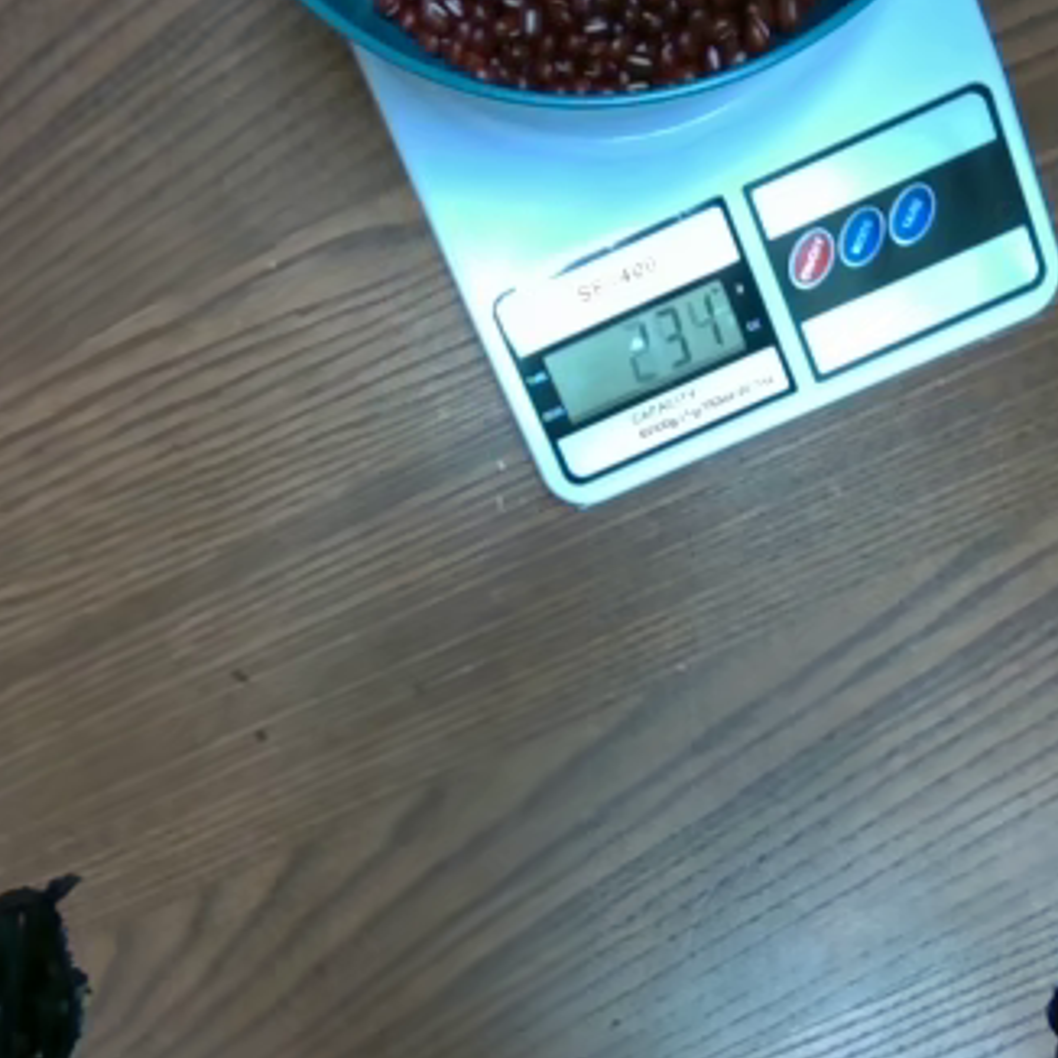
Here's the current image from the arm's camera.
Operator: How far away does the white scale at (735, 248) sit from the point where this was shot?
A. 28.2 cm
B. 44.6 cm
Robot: A
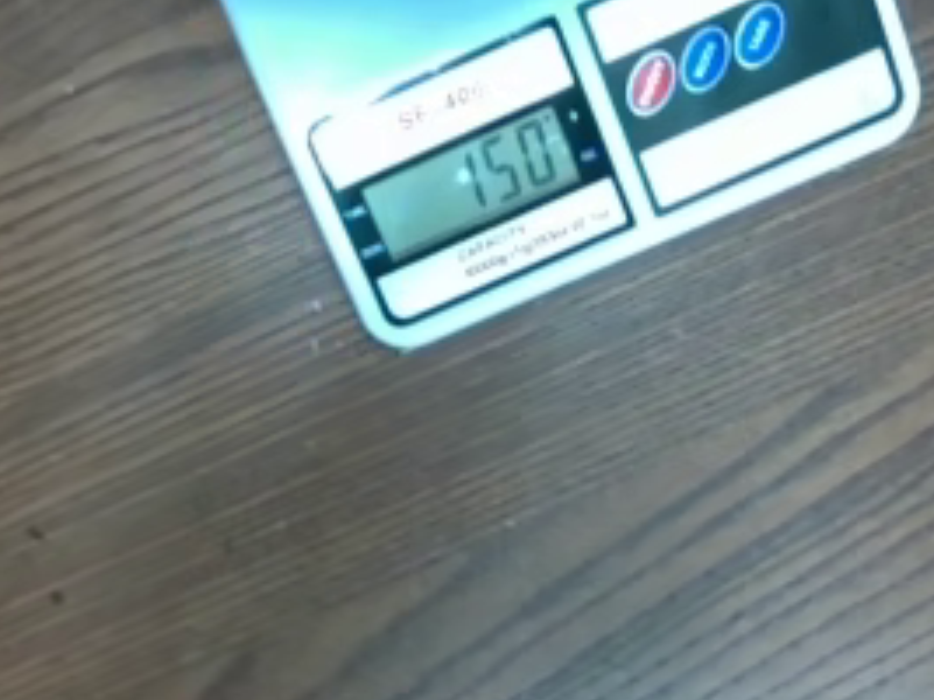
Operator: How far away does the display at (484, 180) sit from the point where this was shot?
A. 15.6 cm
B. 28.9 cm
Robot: B
